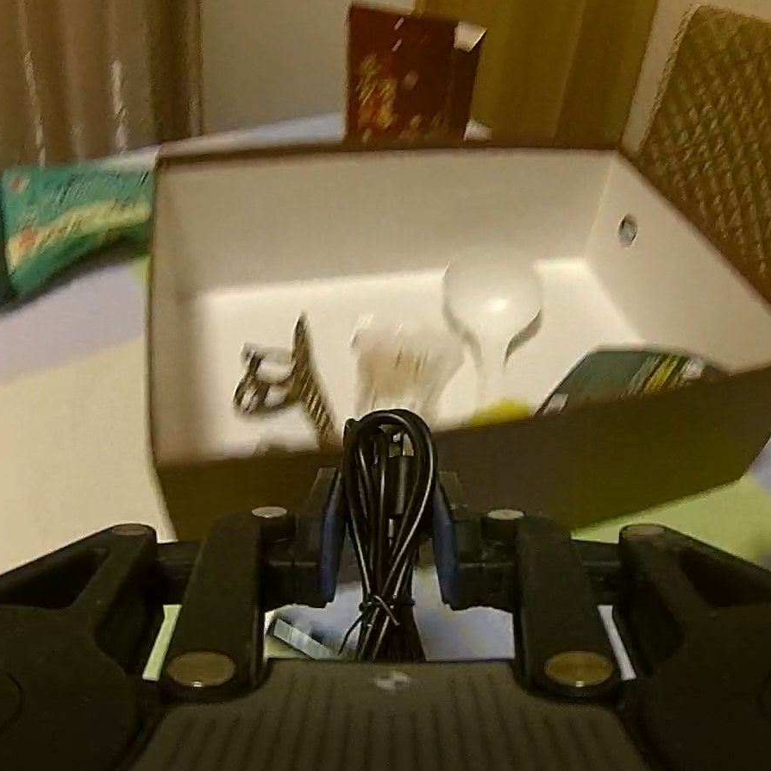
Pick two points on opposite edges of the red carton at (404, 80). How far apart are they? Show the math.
True size ≈ 11.9 cm
Edge pixels: (345, 71), (472, 91)
Size in pixels = √((472 - 345)² + (91 - 71)²) = 129 px
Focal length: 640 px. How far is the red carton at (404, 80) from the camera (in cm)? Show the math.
Distance = focal length · true size / size in pixels = 640 · 11.9 / 129 = 59.0 cm
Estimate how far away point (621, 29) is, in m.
0.934
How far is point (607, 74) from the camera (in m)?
0.980
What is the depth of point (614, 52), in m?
0.955
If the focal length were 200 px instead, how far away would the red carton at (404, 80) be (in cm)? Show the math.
Distance = focal length · true size / size in pixels = 200 · 11.9 / 129 = 18.4 cm
